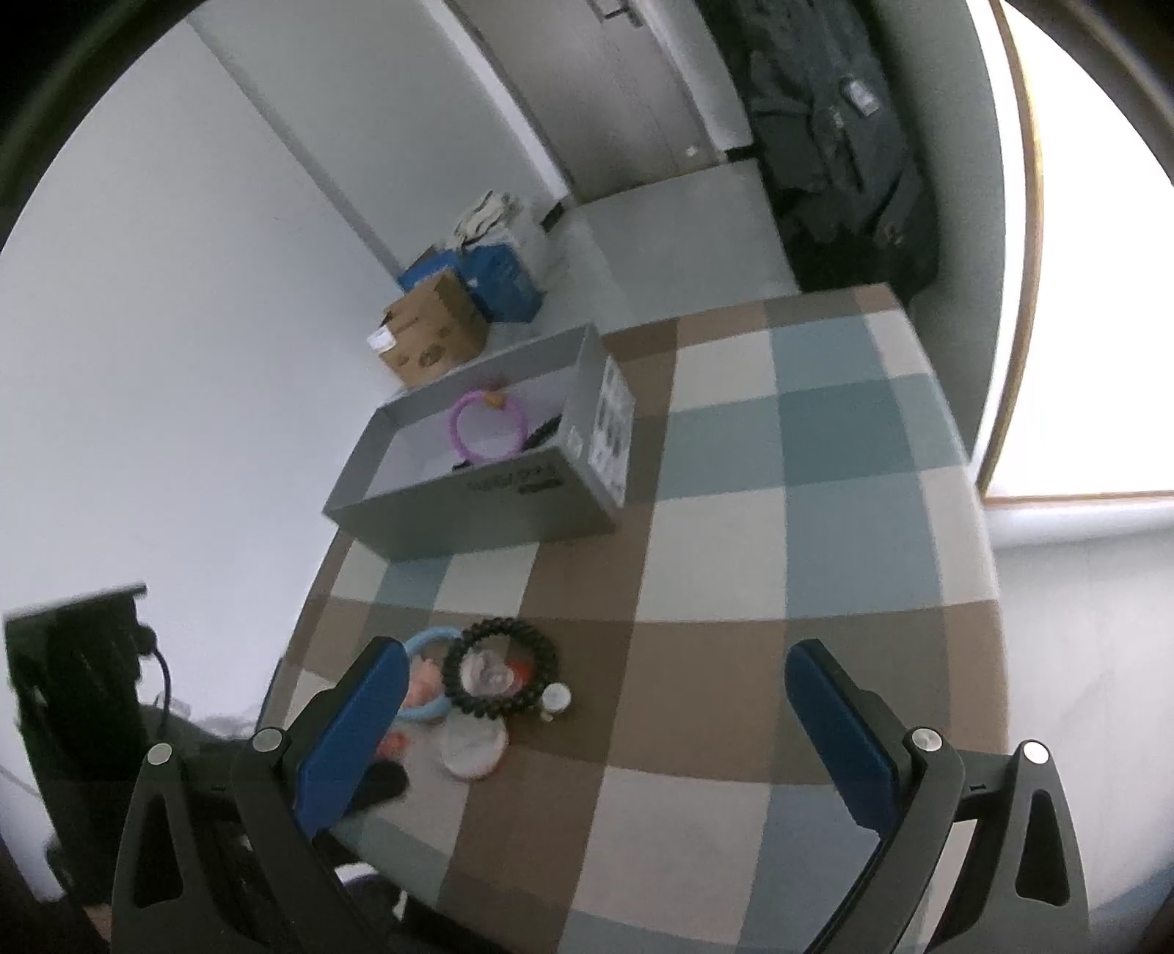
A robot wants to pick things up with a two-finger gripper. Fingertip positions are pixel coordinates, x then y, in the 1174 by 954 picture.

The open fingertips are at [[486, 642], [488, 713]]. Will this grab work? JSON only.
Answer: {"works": false, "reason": "too_narrow"}

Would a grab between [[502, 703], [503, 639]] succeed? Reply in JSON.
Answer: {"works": false, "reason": "too_narrow"}

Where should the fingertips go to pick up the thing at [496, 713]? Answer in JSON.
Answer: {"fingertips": [[500, 757], [507, 594]]}

